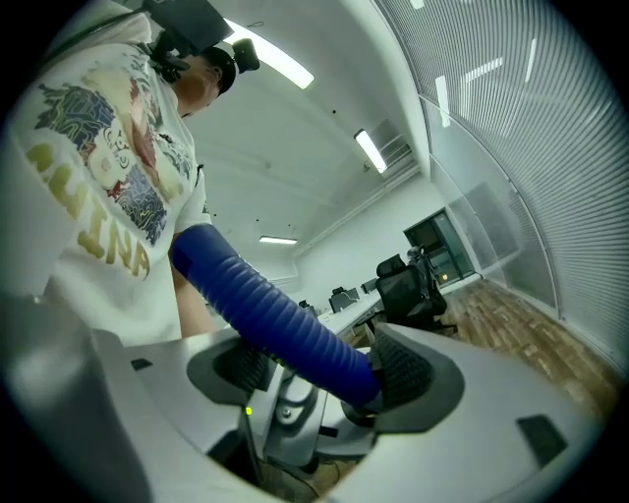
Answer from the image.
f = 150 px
Question: How much distance separates the camera from the spot at pixel [212, 175]? Answer in a sentence.
Answer: I'd say 2.25 meters.

Question: Which has the lower depth value, the spot at pixel [353, 243] or the spot at pixel [213, 189]? Answer in a sentence.
Answer: The spot at pixel [213, 189] is closer.

Question: Calculate the distance from the spot at pixel [353, 243] to the spot at pixel [213, 189]. Tell me briefly.
Answer: Estimated: 3.77 meters.

